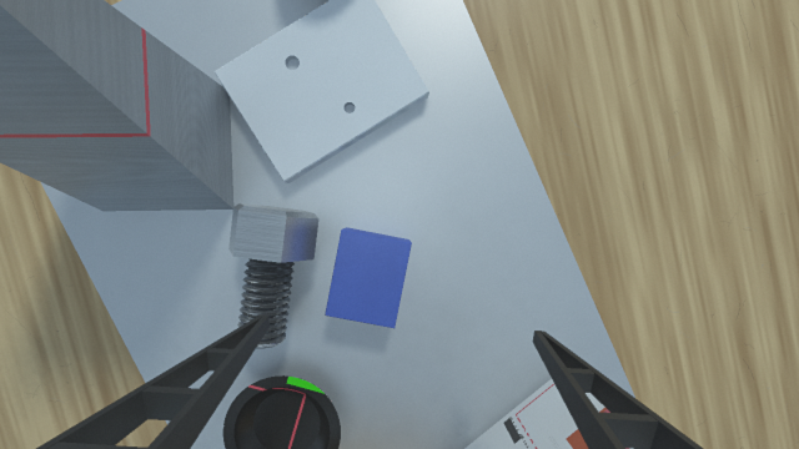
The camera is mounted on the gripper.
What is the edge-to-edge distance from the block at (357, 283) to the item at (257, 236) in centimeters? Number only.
0.9
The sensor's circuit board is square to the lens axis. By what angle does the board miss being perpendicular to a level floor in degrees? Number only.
87
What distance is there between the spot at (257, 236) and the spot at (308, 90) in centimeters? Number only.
6.8
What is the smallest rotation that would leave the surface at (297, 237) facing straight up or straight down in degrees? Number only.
60
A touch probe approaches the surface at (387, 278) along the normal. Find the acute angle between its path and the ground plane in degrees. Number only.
90
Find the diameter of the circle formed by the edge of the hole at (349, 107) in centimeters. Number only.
0.5
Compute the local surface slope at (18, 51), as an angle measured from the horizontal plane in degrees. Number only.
67
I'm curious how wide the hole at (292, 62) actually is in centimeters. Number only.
0.6
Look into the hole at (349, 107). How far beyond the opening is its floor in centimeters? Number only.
0.4
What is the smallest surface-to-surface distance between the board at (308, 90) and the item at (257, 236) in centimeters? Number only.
1.2
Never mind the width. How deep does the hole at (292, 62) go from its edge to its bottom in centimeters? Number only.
0.4
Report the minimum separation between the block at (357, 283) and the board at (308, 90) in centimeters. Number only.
3.1
